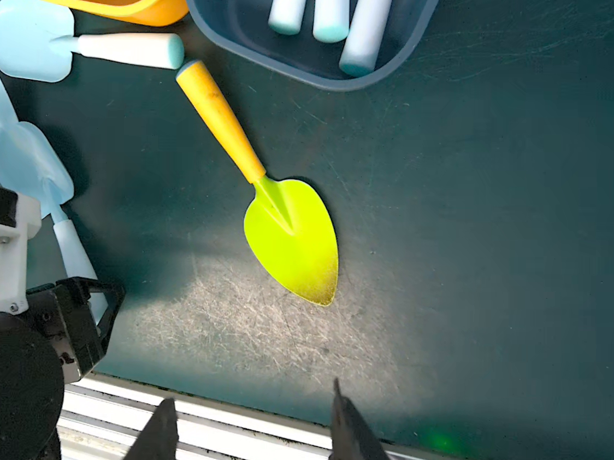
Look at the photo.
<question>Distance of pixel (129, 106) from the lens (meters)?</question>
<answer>I'd say 0.316 meters.</answer>
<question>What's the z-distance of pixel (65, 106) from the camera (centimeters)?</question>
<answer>About 32.1 centimeters.</answer>
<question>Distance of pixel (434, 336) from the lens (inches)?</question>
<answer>12.7 inches from the camera.</answer>
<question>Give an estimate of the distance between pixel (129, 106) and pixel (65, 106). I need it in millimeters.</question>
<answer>It comes to 70 millimeters.</answer>
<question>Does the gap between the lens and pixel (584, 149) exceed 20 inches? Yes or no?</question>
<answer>no</answer>
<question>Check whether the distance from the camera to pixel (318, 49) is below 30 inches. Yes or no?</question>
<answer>yes</answer>
